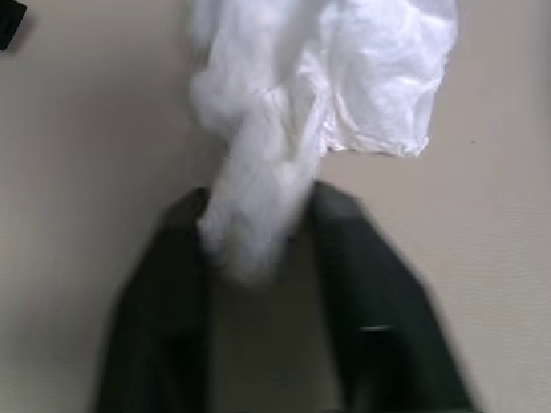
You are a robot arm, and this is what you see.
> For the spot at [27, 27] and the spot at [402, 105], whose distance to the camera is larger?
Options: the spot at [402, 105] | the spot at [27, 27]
the spot at [27, 27]
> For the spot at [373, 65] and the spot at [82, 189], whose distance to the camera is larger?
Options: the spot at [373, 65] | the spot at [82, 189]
the spot at [82, 189]
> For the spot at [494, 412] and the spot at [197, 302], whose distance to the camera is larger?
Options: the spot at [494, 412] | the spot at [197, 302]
the spot at [494, 412]
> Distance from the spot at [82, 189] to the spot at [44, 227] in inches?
0.5 in
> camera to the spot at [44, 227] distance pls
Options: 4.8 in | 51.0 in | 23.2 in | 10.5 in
4.8 in
